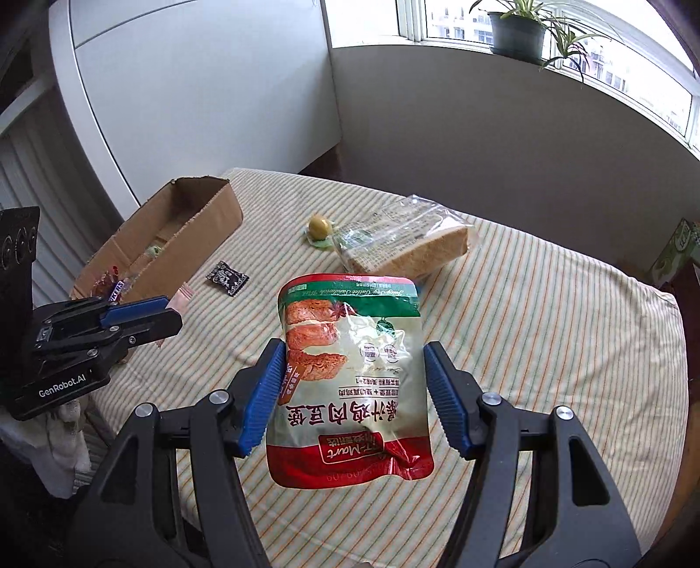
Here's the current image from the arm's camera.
At what distance from the camera does the spot at pixel (206, 329) appear?
A) 16cm
B) 24cm
B

What's the distance from my viewpoint to the spot at pixel (207, 83)?
A) 35cm
B) 22cm
A

How far back from the lens is the spot at pixel (508, 145)?
A) 6cm
B) 26cm
C) 53cm
D) 13cm
C

Which is closer to the camera if you compare the spot at pixel (358, 236) and the spot at pixel (280, 403)?
A) the spot at pixel (280, 403)
B) the spot at pixel (358, 236)
A

Find the distance between the spot at pixel (411, 379) and the camera.
A) 29cm
B) 47cm
C) 11cm
D) 18cm
C

camera to the spot at pixel (436, 317) distance pls
A) 22cm
B) 42cm
C) 79cm
D) 12cm
A

Compute the norm of the vector from the spot at pixel (508, 145) to the spot at pixel (280, 403).
A) 44cm
B) 71cm
B

Measure how far the spot at pixel (436, 317) and the spot at pixel (411, 379) are from each other.
A) 13cm
B) 107cm
C) 26cm
D) 53cm
A

